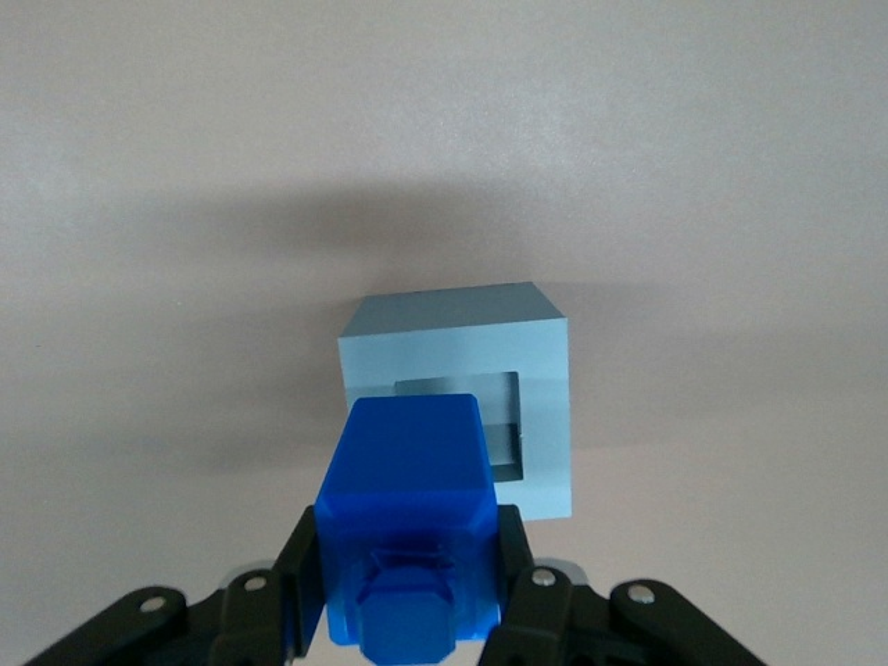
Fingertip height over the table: 5.8 in
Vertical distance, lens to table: 11.1 in
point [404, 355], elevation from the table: 3.1 in
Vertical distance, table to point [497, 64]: 0.0 in
